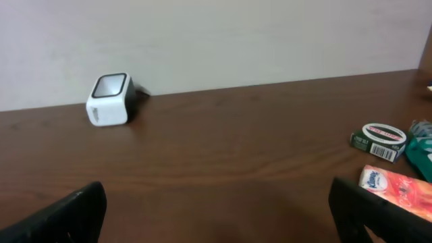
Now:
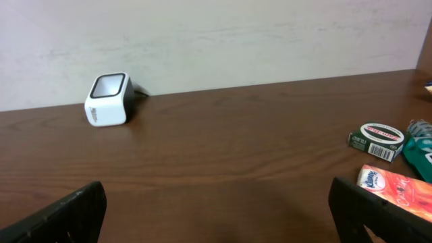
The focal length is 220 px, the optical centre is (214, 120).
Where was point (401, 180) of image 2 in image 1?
[404, 181]
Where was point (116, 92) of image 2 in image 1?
[117, 92]
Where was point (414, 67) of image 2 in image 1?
[417, 67]
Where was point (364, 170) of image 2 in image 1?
[366, 170]
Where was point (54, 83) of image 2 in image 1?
[55, 83]
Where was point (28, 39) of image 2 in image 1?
[30, 39]
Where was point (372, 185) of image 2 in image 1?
[374, 186]
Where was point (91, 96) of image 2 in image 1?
[92, 96]
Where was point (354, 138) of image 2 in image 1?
[355, 138]
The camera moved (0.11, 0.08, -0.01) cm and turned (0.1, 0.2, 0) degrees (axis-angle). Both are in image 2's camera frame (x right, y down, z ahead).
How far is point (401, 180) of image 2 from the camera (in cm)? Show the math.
In image 1: (404, 181)
Lens distortion: small
With the camera's turn undone = (404, 181) rotated by (-0.1, -0.2, 0) degrees = (403, 181)
Shift in x = 403 - 401 = 2 px, too small to triangulate
Depth by eye ≈ 26.3 cm
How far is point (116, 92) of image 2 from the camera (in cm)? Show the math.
In image 1: (117, 92)
Lens distortion: small
With the camera's turn undone = (117, 92) rotated by (-0.1, -0.2, 0) degrees = (116, 92)
Shift in x = 116 - 116 = 0 px, too small to triangulate
Depth by eye ≈ 47.6 cm
